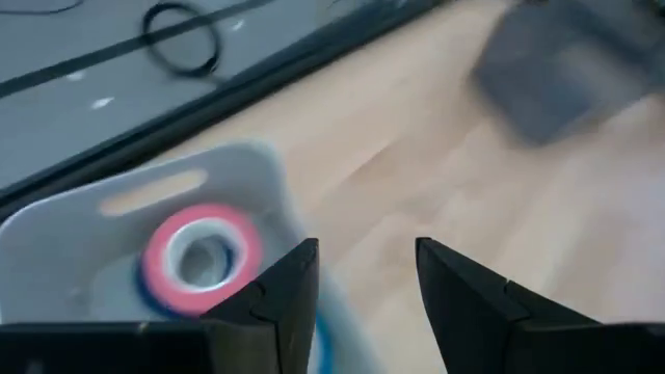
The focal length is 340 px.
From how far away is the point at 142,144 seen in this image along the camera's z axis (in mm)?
258

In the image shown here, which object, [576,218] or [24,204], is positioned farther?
[576,218]

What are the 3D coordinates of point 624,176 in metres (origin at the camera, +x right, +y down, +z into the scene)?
(0.326, -0.016, 0.374)

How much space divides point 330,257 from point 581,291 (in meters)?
0.22

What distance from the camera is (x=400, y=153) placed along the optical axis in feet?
1.06

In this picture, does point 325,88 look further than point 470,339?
Yes

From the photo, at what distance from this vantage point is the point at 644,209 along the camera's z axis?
355 millimetres

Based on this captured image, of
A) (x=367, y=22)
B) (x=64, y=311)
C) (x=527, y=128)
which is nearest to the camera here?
(x=64, y=311)

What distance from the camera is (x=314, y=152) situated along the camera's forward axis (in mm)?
302

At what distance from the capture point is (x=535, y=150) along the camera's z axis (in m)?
0.36

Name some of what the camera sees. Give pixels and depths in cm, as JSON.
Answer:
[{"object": "blue roll", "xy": [156, 297], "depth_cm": 18.0}, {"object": "grey bin", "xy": [124, 224], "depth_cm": 19.4}]

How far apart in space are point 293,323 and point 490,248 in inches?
10.43

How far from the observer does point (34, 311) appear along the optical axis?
0.15m

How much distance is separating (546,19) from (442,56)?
0.15 metres

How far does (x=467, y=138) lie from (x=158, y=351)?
0.36 metres

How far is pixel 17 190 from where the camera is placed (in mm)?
217

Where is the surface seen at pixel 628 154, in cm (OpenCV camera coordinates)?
(34.7, -4.3, 39.5)

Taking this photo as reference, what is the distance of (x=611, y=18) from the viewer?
0.42 metres
